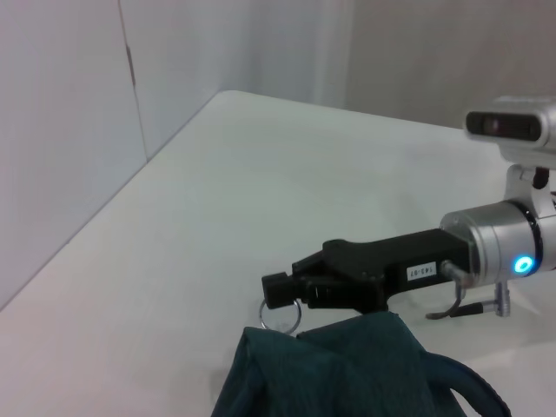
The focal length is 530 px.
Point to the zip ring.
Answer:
(280, 315)

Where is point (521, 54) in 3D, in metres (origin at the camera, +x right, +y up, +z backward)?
(0.547, 0.345, -1.174)

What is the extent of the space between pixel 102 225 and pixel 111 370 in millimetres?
178

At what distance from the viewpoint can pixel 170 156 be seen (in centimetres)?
65.6

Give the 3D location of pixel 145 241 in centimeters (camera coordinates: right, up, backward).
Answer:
(-13.0, -3.2, -54.4)

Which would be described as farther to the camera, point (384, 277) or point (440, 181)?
point (440, 181)

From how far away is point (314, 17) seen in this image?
1.123 m

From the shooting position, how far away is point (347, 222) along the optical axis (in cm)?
57.3

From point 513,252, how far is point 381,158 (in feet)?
0.973

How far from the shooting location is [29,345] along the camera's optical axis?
0.449 metres

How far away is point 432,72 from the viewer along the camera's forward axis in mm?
1251

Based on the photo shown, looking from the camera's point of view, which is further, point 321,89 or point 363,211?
point 321,89

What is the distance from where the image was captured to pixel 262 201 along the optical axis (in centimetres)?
59.7

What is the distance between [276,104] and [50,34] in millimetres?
371

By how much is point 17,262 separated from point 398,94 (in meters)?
1.035

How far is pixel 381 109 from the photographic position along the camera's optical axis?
1336mm

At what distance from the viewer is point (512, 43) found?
1169 millimetres

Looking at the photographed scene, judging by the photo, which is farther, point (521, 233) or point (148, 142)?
point (148, 142)
